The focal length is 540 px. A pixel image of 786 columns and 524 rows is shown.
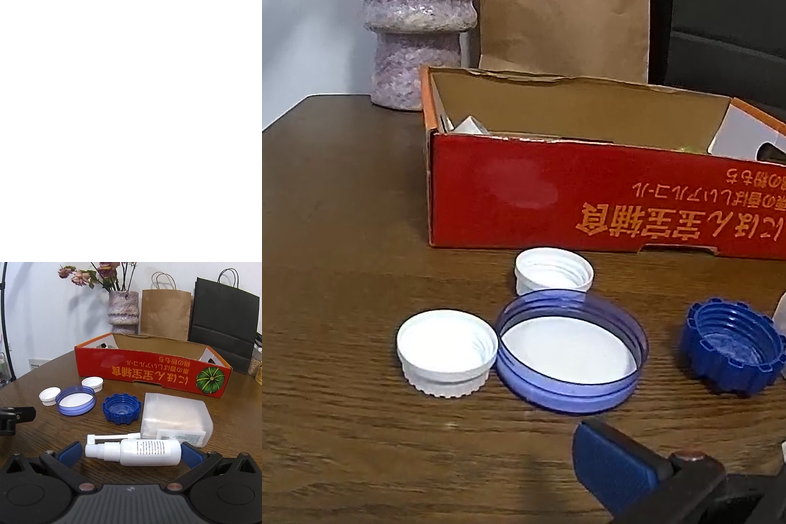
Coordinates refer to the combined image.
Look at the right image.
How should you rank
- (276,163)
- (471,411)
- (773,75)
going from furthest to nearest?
(773,75), (276,163), (471,411)

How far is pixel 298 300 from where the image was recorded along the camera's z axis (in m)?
0.25

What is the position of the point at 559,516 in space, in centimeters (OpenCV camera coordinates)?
(1.5, 8.5, 16.9)

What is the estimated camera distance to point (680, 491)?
8.7 centimetres

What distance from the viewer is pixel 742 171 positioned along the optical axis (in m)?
0.32

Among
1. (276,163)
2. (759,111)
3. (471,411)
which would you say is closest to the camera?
(471,411)

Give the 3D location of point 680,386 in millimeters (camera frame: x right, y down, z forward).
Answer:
(73, 55, 236)

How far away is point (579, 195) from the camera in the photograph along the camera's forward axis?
1.022ft

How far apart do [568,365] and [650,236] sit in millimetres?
134

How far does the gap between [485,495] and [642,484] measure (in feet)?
0.28

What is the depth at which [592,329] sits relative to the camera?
0.839ft

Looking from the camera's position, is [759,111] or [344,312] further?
[759,111]

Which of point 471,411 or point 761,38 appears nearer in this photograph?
point 471,411

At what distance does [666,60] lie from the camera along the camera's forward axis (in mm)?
580

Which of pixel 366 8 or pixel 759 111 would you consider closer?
pixel 759 111

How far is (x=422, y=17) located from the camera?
52.7 centimetres

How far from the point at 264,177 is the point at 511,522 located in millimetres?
341

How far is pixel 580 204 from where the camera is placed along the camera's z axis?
315 millimetres

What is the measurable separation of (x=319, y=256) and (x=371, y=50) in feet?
1.53

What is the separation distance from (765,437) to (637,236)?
0.511 feet

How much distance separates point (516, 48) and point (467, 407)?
1.689 ft

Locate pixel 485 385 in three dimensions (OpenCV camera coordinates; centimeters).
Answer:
(-1.6, 5.1, 22.0)

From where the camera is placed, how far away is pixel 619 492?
0.11m
